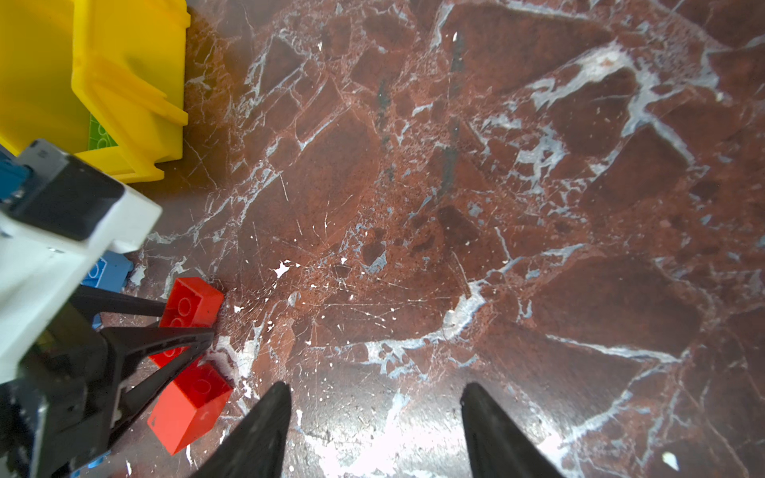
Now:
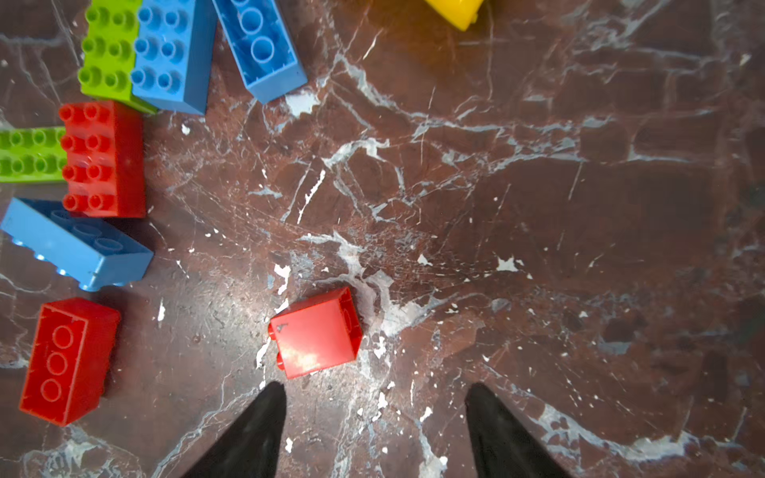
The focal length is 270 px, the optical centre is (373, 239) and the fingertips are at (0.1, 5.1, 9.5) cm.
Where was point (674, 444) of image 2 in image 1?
[471, 298]
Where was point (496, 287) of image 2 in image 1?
[284, 289]
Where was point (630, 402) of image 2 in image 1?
[416, 293]
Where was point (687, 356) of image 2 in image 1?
[426, 228]
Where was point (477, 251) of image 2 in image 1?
[261, 276]
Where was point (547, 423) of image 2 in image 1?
[376, 357]
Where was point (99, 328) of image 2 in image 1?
out of view
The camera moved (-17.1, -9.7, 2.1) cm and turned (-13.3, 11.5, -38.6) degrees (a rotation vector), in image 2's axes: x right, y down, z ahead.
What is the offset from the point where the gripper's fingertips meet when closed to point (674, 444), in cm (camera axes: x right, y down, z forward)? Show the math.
Same point in image 1: (471, 298)
Lens distortion: small
Without the rotation = (471, 298) rotated by (13.3, -11.5, 38.6) degrees = (381, 265)
Disparity in x = 381 - 674 = -293 px
Pixels from centre = 381 - 373 = 8 px
Depth = (focal length * move right - pixels from centre * move ahead) / disparity = (270 * (-17.1) - 8 * 2.1) / (-293) = (-4617 - 16.8) / (-293) = -4633.8 / (-293) = 15.8 cm
Right of the camera: about 17.7 cm
Down from the camera: about 11.2 cm
From the fingertips = (right, down, depth) - fingertips = (17.7, 11.2, 15.8) - (0.1, 5.1, 9.5) = (17.6, 6.1, 6.3) cm
If I closed now, would that point be between the fingertips? no
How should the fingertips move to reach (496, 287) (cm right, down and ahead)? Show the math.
Same point in image 1: (284, 289)
Lens distortion: small
Without the rotation = (284, 289) rotated by (13.3, -11.5, 38.6) degrees = (229, 139)
Disparity in x = 229 - 496 = -267 px
Pixels from centre = 229 - 373 = -144 px
Depth = (focal length * move right - pixels from centre * move ahead) / disparity = (270 * (-17.1) - (-144) * 2.1) / (-267) = (-4617 - (-302.4)) / (-267) = -4314.6 / (-267) = 16.2 cm
Right of the camera: about 7.4 cm
Down from the camera: about 2.7 cm
From the fingertips = (right, down, depth) - fingertips = (7.4, 2.7, 16.2) - (0.1, 5.1, 9.5) = (7.3, -2.4, 6.7) cm
If I closed now, would that point be between the fingertips? no
